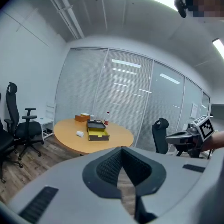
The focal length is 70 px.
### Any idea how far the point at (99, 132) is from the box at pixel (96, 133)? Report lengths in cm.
4.5 cm.

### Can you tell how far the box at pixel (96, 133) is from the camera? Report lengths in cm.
74.0 cm.

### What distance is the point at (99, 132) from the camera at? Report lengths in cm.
77.9 cm.

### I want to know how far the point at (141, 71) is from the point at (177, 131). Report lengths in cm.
178.5 cm.

